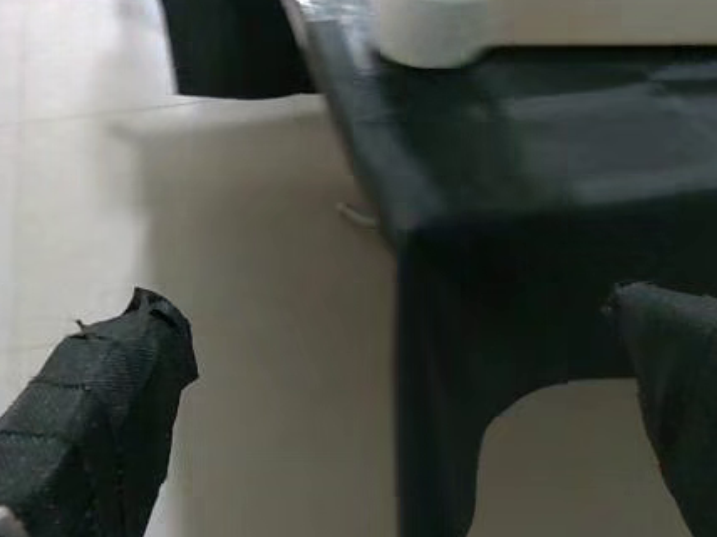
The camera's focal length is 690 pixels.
Which object, the surface at (687, 469) or the surface at (503, 131), has more distance to the camera?
The surface at (503, 131).
Estimate the camera's range to the surface at (62, 347). (in centimeters)
8.3 cm.
I'm checking: the surface at (7, 469) further than 20 cm from the camera?
No.
depth from camera for the surface at (505, 271)
(in centimeters)
25.1 cm.
Can you tell how far the surface at (114, 452) is from the camera (centimeters)?
7.6 cm.
What depth does the camera see the surface at (679, 387) at (centimeters)?
8.6 cm.
Kindly provide the distance between the surface at (62, 347) and the surface at (503, 131). (in centimeters)
22.3 cm.
